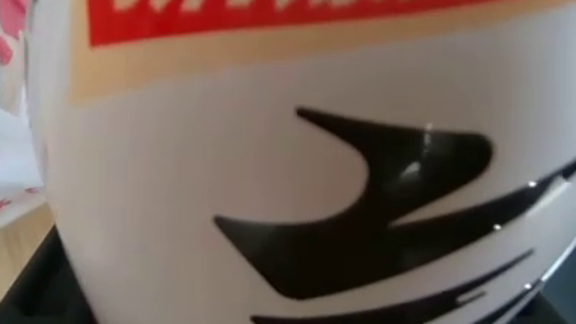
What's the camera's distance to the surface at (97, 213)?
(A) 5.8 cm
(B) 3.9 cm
A

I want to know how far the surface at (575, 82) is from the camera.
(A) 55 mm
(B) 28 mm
A

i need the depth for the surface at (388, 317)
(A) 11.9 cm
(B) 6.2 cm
B

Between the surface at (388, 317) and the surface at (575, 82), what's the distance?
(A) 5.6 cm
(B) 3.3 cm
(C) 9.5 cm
B

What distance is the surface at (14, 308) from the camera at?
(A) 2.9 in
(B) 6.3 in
A

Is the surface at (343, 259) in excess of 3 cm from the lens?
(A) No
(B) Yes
B

